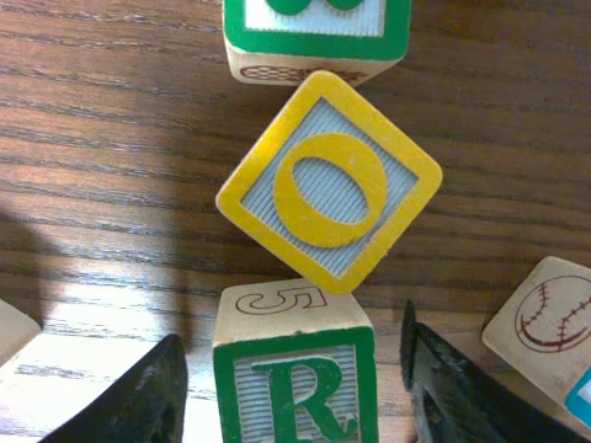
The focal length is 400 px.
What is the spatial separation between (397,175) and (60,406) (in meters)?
0.101

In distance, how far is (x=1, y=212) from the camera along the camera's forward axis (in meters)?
0.091

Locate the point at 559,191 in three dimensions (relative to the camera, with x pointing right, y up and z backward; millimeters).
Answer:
(71, 8, -108)

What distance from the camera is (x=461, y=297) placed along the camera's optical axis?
0.109m

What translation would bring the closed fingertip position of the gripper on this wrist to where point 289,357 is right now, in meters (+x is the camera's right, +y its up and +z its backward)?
(0.001, 0.010, 0.023)

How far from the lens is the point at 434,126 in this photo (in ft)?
0.330

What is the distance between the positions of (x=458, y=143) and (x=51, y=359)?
0.383ft

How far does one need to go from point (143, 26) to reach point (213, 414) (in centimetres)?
9.8

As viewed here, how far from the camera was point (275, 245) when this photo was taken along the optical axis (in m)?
0.069

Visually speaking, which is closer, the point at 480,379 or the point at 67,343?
the point at 480,379

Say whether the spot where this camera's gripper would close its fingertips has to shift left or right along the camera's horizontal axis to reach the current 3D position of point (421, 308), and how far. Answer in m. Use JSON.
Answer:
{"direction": "right", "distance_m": 0.036}

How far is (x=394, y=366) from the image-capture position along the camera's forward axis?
0.362ft

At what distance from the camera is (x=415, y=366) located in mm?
89

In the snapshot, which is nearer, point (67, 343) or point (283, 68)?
point (283, 68)

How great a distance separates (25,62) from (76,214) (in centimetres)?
3.6

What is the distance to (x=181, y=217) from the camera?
9.7 centimetres

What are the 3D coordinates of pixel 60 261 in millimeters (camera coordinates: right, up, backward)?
(-57, -10, -95)

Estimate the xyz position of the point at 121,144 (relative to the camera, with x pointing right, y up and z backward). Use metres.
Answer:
(-0.041, 0.018, -0.093)

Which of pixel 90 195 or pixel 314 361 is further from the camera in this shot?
pixel 90 195

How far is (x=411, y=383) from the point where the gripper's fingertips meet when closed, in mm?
29

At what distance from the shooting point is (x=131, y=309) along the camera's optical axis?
9.9 centimetres

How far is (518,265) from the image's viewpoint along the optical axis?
0.359ft

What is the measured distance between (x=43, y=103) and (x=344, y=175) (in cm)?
7.1
